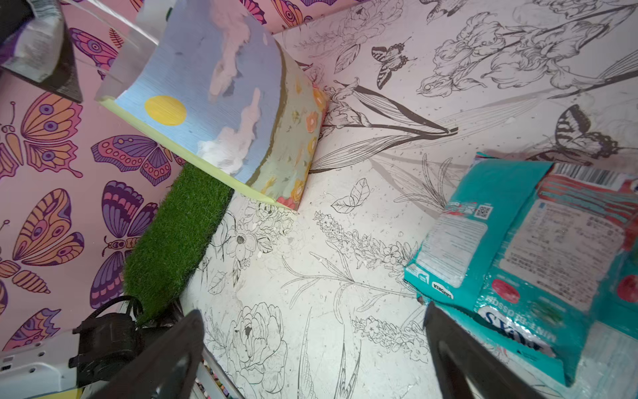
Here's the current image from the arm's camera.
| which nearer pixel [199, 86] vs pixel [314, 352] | Pixel [199, 86] |
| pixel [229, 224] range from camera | 19.2 inches |
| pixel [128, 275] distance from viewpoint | 23.4 inches |
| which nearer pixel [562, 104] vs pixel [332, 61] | Pixel [562, 104] |
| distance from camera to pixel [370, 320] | 10.8 inches |
